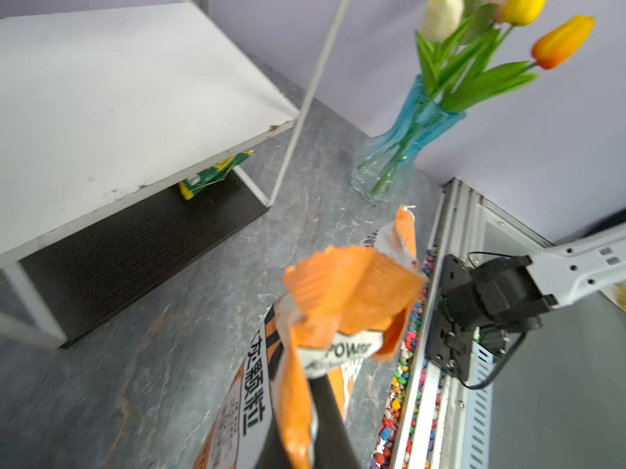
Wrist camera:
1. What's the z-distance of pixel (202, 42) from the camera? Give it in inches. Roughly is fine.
11 in
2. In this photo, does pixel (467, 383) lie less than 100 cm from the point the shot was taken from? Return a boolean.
true
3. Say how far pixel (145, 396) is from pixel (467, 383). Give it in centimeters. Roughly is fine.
43 cm
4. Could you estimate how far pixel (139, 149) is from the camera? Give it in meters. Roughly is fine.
0.20 m
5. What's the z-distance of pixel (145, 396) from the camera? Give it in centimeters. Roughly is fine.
27 cm
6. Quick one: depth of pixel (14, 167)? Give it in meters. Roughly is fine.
0.16 m
